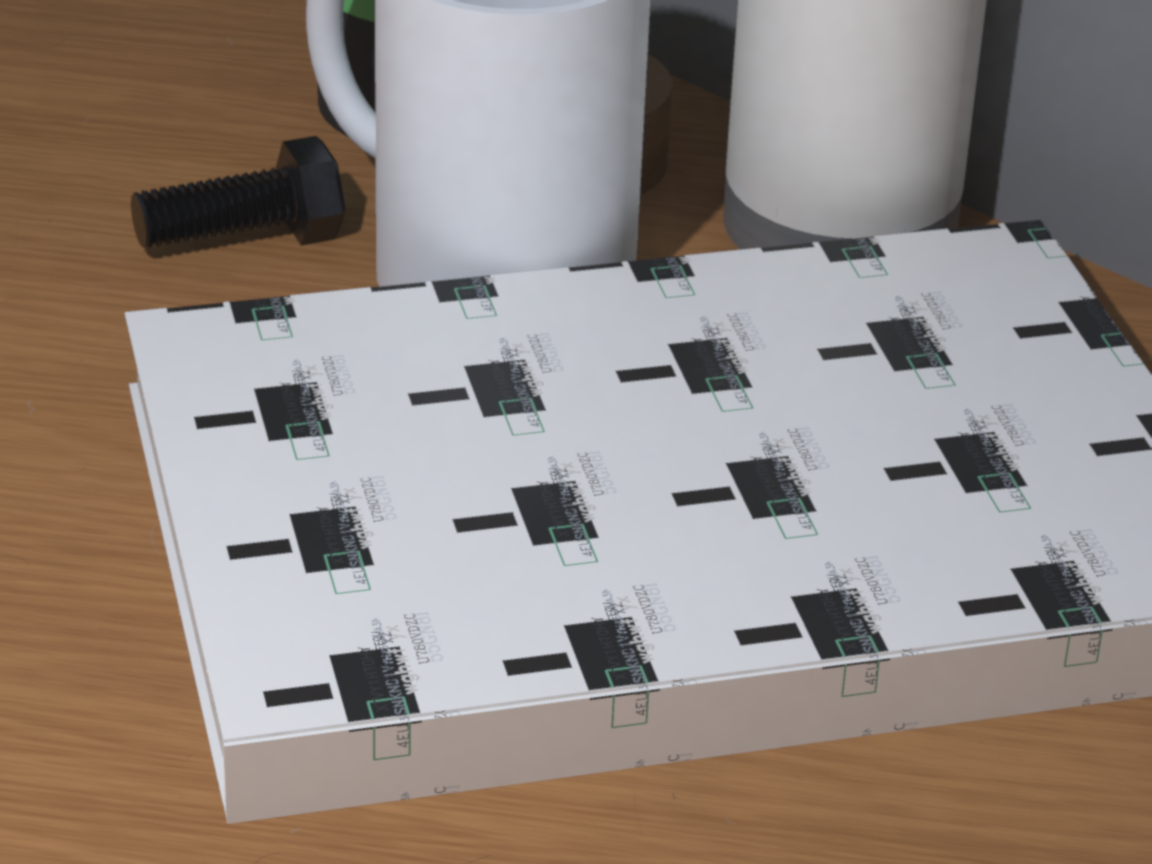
[request] Estimate the distance from the camera to the bolt seen at [250, 201]. Give it in cm.
[reply] 81.9
[request] Along the viewing direction, how far away is the surface at [270, 795] (cm)?
[reply] 64.1
[request] Which is nearer to us in this shot, the surface at [249, 81] or the surface at [556, 363]?
[reply] surface at [556, 363]
[request] At what distance from the camera does the book seen at [646, 511] appear (cm)?
[reply] 70.0
[request] Let me know the depth of the surface at [83, 681]. Give it in cm.
[reply] 67.9
[request] Is the surface at [726, 116] in excess of 200 cm from the lens?
[reply] no
